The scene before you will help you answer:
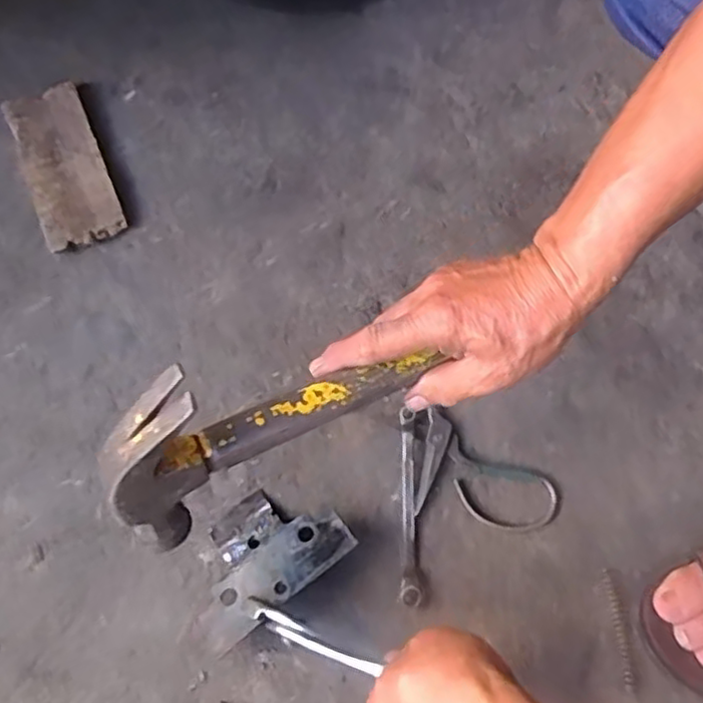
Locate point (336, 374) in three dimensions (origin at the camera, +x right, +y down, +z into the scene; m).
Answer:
(-0.008, 0.012, 0.392)

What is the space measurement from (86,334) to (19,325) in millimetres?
60

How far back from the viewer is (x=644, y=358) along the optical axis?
543mm

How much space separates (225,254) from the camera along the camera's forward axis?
1.925ft

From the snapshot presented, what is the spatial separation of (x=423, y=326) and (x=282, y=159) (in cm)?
30.5

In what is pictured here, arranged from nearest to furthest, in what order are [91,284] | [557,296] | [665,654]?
1. [557,296]
2. [665,654]
3. [91,284]

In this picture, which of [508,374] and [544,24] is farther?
[544,24]

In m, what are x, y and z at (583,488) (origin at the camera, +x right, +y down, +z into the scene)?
(0.173, 0.101, 0.519)

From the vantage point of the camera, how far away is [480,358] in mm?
371

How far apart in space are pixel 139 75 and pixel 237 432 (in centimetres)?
43.6

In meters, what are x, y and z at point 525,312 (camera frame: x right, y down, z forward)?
(0.092, -0.021, 0.360)

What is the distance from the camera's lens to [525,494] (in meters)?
0.52

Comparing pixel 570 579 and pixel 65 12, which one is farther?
pixel 65 12

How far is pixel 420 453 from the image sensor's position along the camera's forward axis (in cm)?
52.9

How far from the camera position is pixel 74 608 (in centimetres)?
51.0

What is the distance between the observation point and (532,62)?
0.63 m

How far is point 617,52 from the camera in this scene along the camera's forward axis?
0.63 meters

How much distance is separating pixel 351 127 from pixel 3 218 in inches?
12.71

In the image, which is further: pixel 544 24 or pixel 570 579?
pixel 544 24

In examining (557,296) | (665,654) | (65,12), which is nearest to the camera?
(557,296)

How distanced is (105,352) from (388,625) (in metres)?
0.30

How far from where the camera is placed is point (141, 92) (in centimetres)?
64.3

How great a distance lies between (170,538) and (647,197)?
312mm
